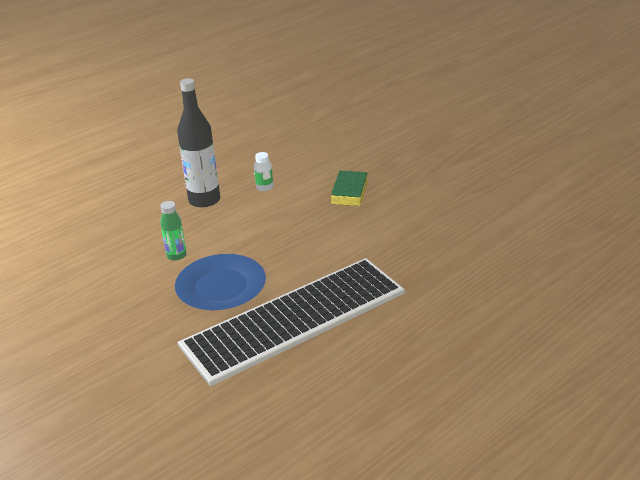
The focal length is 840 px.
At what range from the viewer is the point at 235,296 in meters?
1.672

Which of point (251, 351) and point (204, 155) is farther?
point (204, 155)

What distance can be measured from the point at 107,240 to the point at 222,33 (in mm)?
1209

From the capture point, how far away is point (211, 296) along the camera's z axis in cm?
167.6

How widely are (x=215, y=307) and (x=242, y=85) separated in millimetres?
1041

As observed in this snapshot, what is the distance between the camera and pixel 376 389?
1452 millimetres

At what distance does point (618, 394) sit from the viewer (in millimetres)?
1418

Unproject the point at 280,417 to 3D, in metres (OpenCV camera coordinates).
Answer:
(-0.067, 0.299, 1.410)

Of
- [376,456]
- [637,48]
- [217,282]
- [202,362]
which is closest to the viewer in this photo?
[376,456]

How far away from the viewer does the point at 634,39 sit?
2.637 m

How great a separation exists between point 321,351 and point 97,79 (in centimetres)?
142.5

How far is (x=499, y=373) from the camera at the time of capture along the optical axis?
1470mm

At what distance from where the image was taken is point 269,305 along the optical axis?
5.329ft

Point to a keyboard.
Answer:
(288,320)

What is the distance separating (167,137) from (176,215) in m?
0.562

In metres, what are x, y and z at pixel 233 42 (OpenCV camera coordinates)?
(-0.286, -0.653, 2.765)

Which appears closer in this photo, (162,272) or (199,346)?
(199,346)

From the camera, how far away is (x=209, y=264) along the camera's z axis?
5.750 ft
